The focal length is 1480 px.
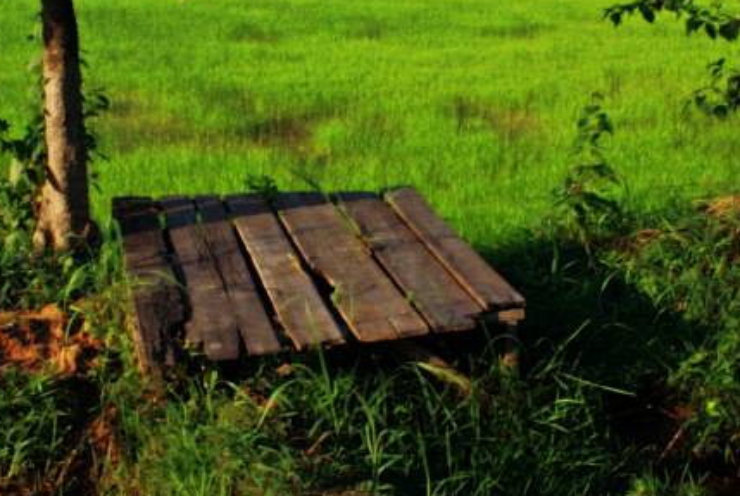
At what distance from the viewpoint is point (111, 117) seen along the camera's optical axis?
307 inches

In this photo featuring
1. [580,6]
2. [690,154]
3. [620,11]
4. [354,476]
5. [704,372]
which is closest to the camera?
[354,476]

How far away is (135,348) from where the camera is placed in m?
4.40

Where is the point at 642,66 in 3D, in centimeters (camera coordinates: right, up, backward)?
(169, 113, -926)

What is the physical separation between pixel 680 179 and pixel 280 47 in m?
3.78

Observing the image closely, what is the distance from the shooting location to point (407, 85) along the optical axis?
28.2 feet

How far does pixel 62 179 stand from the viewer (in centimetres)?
502

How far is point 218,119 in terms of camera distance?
7802 mm

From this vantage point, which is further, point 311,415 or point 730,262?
point 730,262

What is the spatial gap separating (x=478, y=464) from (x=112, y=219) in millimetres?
1646

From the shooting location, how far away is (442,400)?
168 inches

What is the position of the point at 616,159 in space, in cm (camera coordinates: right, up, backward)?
(116, 42, -703)

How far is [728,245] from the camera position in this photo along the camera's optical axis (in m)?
5.35

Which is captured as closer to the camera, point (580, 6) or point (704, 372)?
point (704, 372)

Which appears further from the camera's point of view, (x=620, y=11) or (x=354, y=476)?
(x=620, y=11)

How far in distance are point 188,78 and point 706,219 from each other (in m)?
4.04

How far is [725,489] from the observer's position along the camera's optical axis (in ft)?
14.7

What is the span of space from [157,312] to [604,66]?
5.52 m

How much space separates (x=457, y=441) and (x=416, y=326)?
1.22 ft

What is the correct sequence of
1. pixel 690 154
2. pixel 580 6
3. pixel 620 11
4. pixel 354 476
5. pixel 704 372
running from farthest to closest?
pixel 580 6
pixel 690 154
pixel 620 11
pixel 704 372
pixel 354 476

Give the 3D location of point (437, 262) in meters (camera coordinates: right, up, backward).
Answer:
(0.21, -0.05, -4.66)

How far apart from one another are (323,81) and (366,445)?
16.2ft

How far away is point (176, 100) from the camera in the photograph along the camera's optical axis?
26.8 ft
